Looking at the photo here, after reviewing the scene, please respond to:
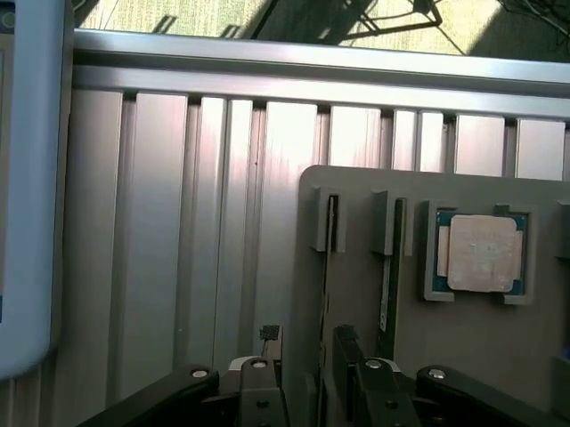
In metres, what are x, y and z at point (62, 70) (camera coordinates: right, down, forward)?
(-0.117, -0.078, 0.183)

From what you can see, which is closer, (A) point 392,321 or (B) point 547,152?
(A) point 392,321

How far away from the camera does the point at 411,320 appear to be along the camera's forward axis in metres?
0.209

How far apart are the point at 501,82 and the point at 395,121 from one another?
7.2cm

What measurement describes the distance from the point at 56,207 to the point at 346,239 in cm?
16.0

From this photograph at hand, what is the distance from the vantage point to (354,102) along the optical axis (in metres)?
0.217

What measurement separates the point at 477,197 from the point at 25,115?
254 mm

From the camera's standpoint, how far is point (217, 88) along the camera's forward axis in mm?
214

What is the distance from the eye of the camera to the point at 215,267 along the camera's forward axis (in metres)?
0.212

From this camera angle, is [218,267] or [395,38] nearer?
[218,267]

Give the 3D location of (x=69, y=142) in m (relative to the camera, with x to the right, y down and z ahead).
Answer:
(-0.129, -0.045, 0.210)

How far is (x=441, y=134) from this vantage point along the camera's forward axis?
0.717ft

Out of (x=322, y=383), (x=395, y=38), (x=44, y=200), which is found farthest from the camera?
(x=395, y=38)

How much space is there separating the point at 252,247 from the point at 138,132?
98mm

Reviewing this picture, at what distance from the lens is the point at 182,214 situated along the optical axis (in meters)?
0.213

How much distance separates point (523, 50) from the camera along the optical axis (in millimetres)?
1082

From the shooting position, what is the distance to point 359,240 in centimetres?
20.9

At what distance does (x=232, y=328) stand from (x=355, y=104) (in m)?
0.157

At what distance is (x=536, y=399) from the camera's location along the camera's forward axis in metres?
0.211

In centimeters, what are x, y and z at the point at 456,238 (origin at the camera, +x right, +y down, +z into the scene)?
(9.7, 1.2, 19.7)

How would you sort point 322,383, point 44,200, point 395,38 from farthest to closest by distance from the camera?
1. point 395,38
2. point 322,383
3. point 44,200

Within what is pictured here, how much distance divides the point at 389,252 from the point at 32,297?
0.609 ft

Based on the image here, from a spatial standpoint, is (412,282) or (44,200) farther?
(412,282)
